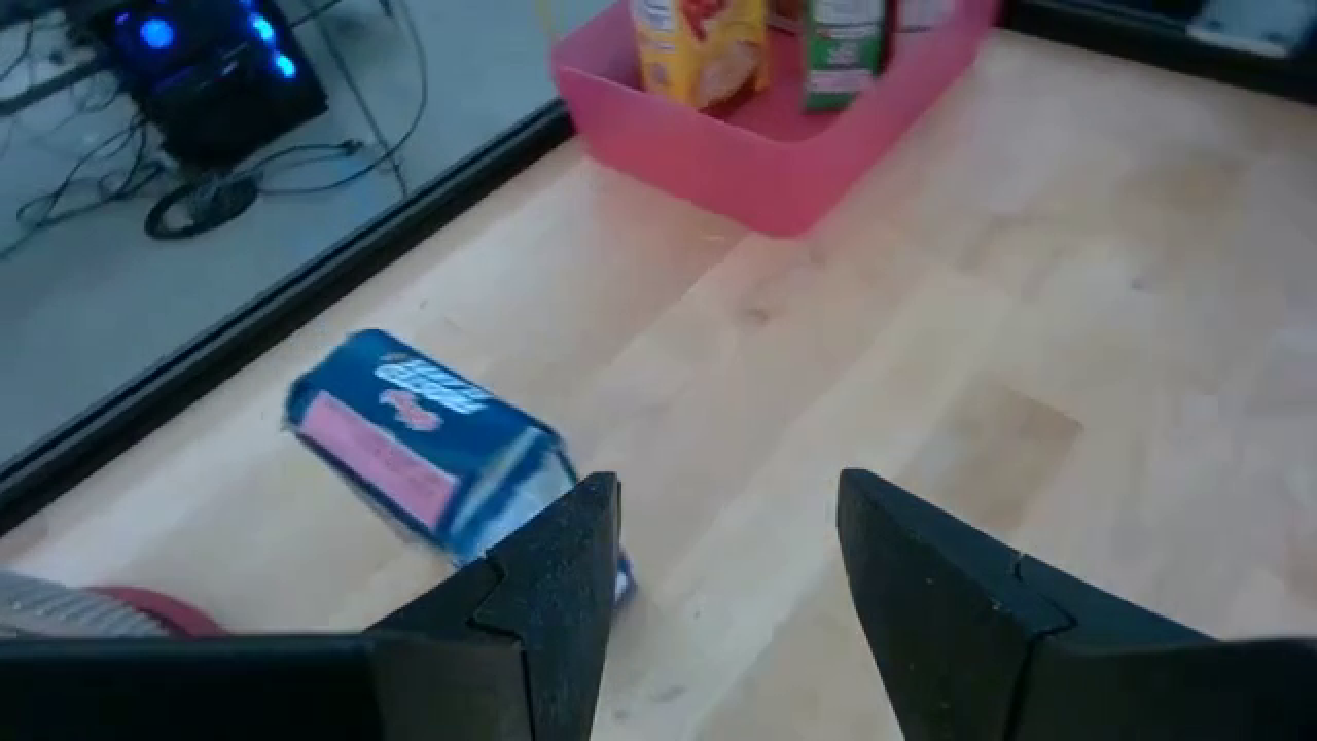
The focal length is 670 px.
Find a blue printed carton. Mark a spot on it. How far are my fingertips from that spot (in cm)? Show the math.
Where the fingertips would meet: at (726, 494), depth ≈ 11.0 cm
Blue printed carton: at (445, 453), depth ≈ 16.5 cm
Forward = object depth - fingertip depth = 16.5 - 11.0 = 5.5 cm
Right of the fingertips ≈ -6.4 cm
Down from the fingertips ≈ 0.0 cm
Straight-line distance = √(forward² + right² + down²) = √(5.5² + (-6.4)² + 0.0²) = 8.4 cm
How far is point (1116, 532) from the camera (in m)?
0.251
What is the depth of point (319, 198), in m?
1.913
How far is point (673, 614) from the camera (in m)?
0.254
